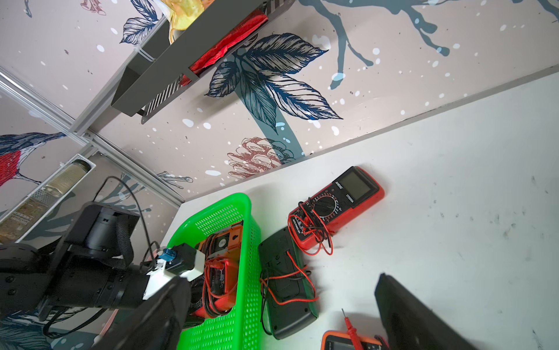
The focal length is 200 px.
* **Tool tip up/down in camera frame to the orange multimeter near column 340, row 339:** down
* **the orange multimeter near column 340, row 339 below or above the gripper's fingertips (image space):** below
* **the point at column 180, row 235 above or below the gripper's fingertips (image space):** above
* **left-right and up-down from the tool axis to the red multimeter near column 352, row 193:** right: 137 millimeters, then down: 116 millimeters
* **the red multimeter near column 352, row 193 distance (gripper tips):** 318 millimeters
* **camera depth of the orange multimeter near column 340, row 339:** 250 millimeters
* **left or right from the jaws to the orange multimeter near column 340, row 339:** right
